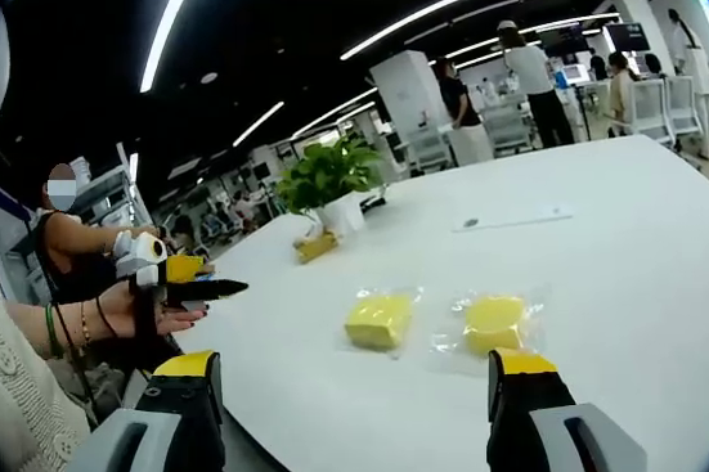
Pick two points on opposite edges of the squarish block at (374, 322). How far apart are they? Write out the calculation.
True size ~ 9.7 cm
Edges: (345, 322), (409, 322)
Size in pixels = 409 - 345 = 64 px
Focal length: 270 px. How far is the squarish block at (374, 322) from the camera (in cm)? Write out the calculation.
Depth = focal length * true size / size in pixels = 270 * 9.7 / 64 = 40.9 cm
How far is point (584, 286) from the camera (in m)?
0.270
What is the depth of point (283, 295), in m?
0.692
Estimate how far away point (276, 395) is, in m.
0.354
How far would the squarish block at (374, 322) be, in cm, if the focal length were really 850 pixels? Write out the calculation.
Depth = focal length * true size / size in pixels = 850 * 9.7 / 64 = 128.8 cm
